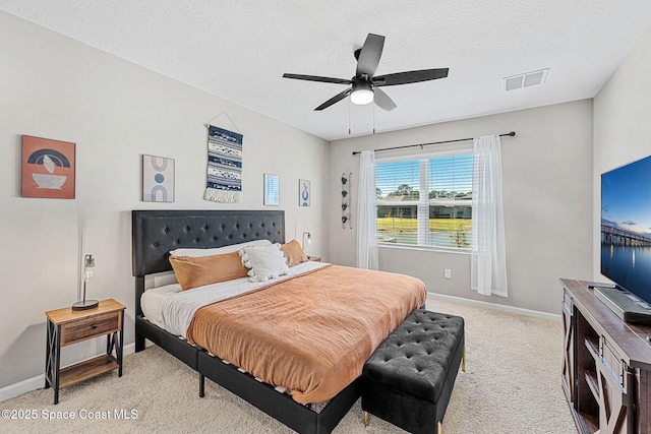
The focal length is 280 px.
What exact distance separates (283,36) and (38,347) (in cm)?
308

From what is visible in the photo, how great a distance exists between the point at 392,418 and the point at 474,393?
876mm

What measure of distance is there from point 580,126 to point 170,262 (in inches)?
193

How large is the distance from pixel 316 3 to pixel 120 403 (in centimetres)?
307

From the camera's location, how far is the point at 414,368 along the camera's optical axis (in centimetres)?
162

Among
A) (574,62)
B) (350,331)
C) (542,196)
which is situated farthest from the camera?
(542,196)

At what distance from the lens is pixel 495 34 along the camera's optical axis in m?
2.14

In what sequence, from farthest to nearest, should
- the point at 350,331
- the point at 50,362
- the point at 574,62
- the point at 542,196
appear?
the point at 542,196 → the point at 574,62 → the point at 50,362 → the point at 350,331

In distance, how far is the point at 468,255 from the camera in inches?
161

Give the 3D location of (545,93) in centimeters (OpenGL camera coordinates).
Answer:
(252, 142, -317)

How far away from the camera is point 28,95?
6.81 ft

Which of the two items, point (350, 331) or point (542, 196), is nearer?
point (350, 331)

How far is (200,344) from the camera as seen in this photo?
2.01 metres

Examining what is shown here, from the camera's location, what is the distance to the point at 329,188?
5426mm

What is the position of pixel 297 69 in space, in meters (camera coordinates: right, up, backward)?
(-0.27, 1.44, -2.71)

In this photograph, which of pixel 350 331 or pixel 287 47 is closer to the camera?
pixel 350 331

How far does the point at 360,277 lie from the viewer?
3021mm

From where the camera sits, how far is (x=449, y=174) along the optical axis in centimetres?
428

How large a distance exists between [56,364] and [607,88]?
5.37m

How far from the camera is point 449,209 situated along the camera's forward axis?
431cm

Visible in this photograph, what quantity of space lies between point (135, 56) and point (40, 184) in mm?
1356

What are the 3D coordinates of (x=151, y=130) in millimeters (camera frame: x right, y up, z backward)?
(-1757, 871, -2793)
